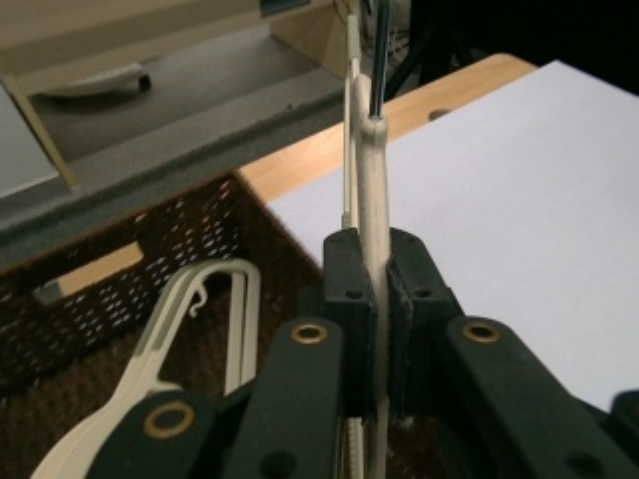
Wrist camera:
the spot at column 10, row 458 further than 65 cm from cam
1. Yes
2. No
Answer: 2
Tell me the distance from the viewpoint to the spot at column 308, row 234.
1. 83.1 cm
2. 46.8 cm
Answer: 2
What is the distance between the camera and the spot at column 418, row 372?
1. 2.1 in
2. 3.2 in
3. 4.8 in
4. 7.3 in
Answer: 2
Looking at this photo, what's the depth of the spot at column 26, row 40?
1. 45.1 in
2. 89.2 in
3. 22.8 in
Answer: 1
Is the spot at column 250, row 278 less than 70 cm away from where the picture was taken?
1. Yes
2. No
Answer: 1
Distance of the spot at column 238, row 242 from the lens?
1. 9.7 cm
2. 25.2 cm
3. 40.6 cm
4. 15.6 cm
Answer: 3
